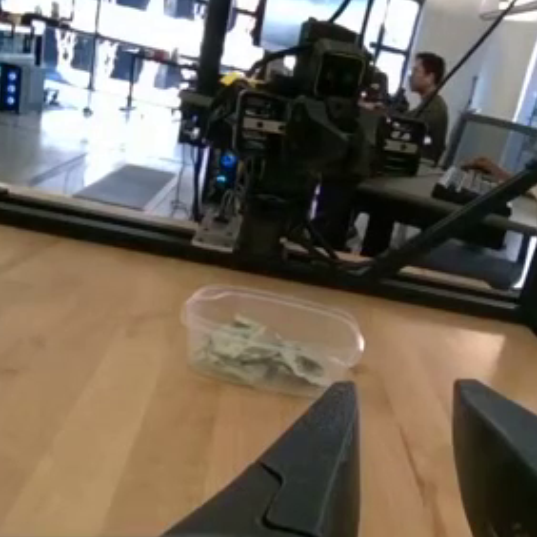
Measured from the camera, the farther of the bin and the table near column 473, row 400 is the bin.
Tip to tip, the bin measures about 14.1 cm.
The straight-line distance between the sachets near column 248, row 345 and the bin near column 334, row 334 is 9.1 cm.
